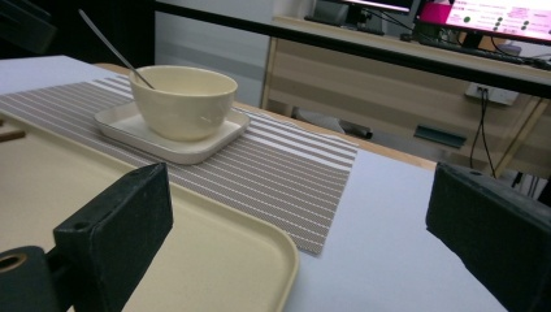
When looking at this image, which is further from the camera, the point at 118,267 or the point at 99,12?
the point at 99,12

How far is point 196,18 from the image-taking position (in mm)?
1211

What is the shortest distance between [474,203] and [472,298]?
0.181 meters

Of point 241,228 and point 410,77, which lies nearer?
point 241,228

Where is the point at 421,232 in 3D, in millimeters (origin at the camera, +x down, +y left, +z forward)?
(71, -139, 264)

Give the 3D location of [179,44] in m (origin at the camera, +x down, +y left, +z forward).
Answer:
(-0.643, 0.543, 1.616)

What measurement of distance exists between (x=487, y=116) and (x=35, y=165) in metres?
1.471

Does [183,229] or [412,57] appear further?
[412,57]

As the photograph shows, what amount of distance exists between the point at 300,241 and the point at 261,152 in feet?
0.483

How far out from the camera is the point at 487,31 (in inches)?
52.12

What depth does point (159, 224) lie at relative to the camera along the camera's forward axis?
0.082 metres

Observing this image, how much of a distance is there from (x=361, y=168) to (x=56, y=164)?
326 mm

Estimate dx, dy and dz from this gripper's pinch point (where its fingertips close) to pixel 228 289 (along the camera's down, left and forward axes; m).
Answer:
(0.074, 0.038, 0.062)

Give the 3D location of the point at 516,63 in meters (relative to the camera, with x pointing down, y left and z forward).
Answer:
(-0.414, -1.073, 1.240)

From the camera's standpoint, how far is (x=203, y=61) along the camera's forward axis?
5.260ft

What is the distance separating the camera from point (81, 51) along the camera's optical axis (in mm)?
1105

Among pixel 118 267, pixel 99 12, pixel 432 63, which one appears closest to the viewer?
pixel 118 267

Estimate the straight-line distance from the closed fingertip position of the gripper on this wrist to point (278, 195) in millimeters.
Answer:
166

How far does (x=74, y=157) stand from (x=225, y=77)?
0.190 m

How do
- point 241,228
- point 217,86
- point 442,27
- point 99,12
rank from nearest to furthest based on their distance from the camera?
point 241,228 < point 217,86 < point 99,12 < point 442,27

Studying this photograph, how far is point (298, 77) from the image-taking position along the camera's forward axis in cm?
144.8

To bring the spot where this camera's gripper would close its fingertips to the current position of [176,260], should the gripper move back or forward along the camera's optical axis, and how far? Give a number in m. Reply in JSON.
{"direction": "forward", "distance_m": 0.074}

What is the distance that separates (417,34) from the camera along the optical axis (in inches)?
57.10

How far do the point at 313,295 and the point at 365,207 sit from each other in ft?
0.415

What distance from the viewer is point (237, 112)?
0.407m

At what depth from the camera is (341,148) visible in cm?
39.8

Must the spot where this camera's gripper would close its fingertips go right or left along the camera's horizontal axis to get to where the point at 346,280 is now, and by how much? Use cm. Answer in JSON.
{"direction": "right", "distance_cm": 4.2}
